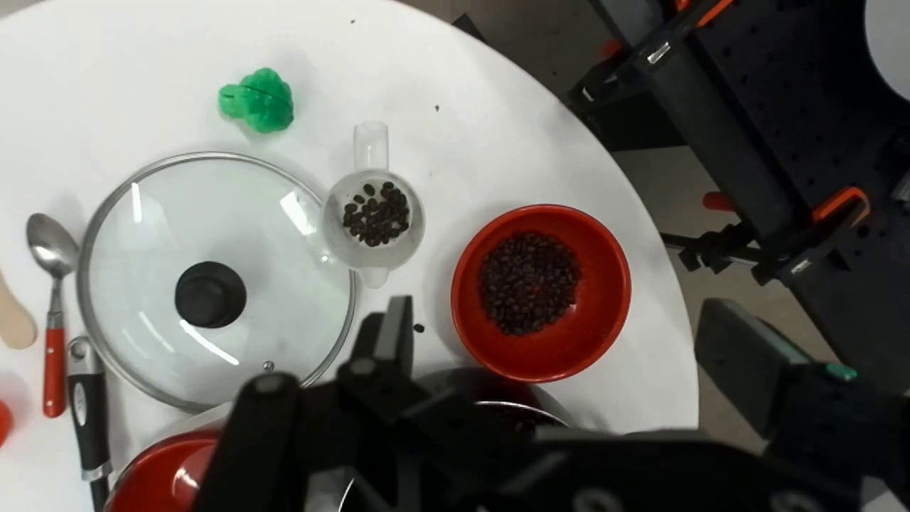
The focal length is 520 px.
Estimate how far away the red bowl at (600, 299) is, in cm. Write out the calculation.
True span ≈ 17.0 cm
Edge pixels: (451, 294), (630, 294)
Apparent span = 630 - 451 = 179 px
Distance = focal length * true span / apparent span = 520 * 17.0 / 179 = 49.4 cm
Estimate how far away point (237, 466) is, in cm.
8.6
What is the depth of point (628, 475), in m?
0.088
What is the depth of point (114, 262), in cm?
47.2
